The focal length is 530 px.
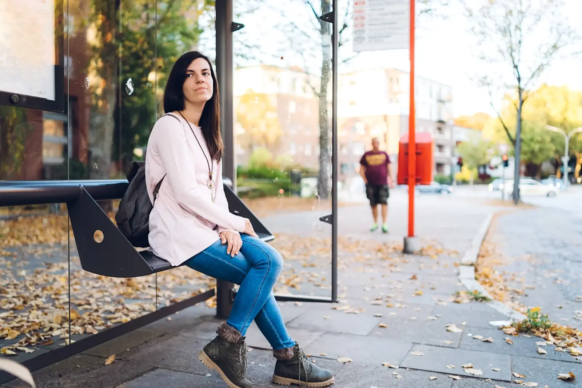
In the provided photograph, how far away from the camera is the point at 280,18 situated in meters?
4.46

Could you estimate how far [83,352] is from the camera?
11.7ft

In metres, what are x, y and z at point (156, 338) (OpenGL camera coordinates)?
(-0.98, -1.05, -3.89)

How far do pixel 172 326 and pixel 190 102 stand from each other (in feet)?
6.41

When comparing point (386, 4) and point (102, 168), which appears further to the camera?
point (386, 4)

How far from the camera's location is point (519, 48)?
20641 millimetres

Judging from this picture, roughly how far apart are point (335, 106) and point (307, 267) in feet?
10.2

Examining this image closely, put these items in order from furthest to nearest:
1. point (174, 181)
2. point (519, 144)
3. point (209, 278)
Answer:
point (519, 144) → point (209, 278) → point (174, 181)

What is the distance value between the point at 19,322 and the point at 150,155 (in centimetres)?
210

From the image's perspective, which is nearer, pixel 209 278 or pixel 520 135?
pixel 209 278

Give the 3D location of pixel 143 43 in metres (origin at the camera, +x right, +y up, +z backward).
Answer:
(-1.30, 1.33, -4.69)

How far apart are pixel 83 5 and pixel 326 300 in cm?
289

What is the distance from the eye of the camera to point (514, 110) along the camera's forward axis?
23766mm

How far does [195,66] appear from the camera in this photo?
120 inches

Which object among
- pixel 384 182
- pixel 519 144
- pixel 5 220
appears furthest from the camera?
pixel 519 144

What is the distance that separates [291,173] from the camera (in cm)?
480

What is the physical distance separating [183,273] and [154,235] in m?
4.24

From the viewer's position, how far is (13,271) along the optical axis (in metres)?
5.96

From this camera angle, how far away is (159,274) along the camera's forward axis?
6516 millimetres

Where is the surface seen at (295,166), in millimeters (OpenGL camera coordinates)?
(41, 242, -4750)

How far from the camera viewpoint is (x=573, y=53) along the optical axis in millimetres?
19469

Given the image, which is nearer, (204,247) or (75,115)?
(204,247)

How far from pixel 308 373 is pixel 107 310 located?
2426mm
